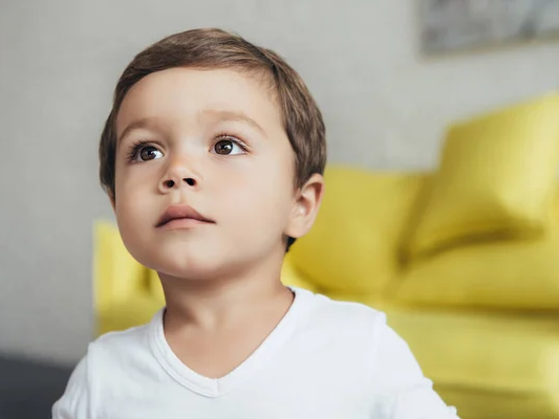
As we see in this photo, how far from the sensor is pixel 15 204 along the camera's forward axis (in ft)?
11.4

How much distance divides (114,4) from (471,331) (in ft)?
7.76

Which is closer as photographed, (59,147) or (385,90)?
(385,90)

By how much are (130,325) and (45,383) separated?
1.09 m

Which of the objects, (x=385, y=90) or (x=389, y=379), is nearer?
(x=389, y=379)

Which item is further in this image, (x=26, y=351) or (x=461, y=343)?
(x=26, y=351)

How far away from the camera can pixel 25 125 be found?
3427mm

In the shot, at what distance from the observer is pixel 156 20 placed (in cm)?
294

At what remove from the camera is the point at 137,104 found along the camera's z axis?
58 centimetres

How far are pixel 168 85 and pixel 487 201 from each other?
1306mm

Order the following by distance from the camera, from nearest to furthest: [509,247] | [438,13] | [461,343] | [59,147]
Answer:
[461,343] → [509,247] → [438,13] → [59,147]

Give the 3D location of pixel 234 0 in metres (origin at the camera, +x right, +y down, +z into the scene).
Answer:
(-0.18, -0.84, 2.72)

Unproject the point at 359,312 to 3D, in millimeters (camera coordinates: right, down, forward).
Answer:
(75, 98, 636)

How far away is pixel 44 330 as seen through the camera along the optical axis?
3336 mm

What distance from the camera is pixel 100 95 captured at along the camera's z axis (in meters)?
3.14

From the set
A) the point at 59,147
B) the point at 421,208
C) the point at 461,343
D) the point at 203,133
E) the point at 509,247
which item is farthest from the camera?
the point at 59,147

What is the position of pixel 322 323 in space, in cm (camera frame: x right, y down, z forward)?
(4, 10, 62)

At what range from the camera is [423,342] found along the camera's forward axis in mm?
1345

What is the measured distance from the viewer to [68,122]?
3.26m

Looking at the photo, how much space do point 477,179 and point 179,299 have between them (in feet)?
4.28

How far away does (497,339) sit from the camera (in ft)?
4.29

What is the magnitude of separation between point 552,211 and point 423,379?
1234 millimetres

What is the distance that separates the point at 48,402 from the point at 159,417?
1872 mm
